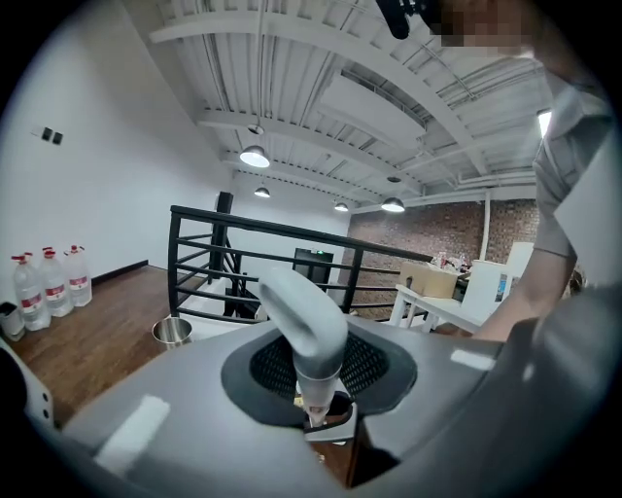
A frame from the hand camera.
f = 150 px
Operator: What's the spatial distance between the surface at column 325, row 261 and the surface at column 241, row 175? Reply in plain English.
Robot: Approximately 5.19 metres.
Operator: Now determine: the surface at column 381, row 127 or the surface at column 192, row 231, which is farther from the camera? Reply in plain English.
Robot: The more distant is the surface at column 192, row 231.
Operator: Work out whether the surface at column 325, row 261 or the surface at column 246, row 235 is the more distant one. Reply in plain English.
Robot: My answer is the surface at column 325, row 261.
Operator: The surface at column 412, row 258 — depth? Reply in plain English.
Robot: It's 1.35 metres away.
